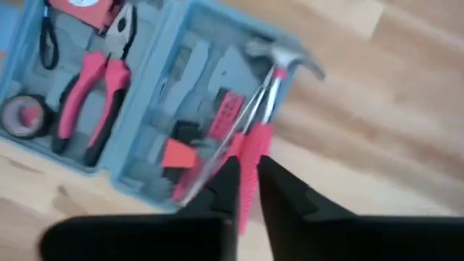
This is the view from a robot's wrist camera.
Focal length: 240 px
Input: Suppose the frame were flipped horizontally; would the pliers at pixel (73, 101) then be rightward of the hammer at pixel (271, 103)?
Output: Yes
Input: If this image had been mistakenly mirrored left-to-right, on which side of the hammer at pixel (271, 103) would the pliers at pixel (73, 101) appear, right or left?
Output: Right
